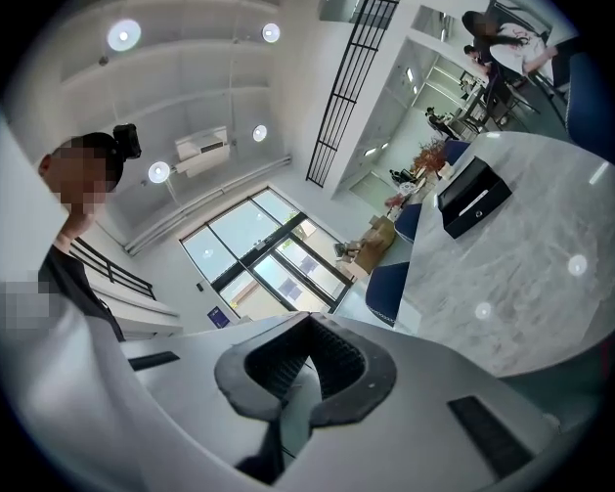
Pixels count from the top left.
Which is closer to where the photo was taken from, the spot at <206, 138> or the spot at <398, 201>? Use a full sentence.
Of the two, the spot at <206, 138> and the spot at <398, 201>, the one nearest the camera is the spot at <206, 138>.
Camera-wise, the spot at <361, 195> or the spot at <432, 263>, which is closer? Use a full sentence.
When the spot at <361, 195> and the spot at <432, 263> are compared by distance to the camera, the closer is the spot at <432, 263>.
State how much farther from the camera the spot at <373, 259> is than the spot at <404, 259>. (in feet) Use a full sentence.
Relative to the spot at <404, 259>, the spot at <373, 259> is further back by 3.3 feet.
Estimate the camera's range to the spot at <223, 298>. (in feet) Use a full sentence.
Looking through the camera, the spot at <223, 298> is about 10.4 feet away.
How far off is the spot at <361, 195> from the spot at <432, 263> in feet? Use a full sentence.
The spot at <361, 195> lies at a distance from the spot at <432, 263> of about 18.6 feet.
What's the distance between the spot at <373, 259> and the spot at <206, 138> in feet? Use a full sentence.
The distance of the spot at <373, 259> from the spot at <206, 138> is about 17.2 feet.
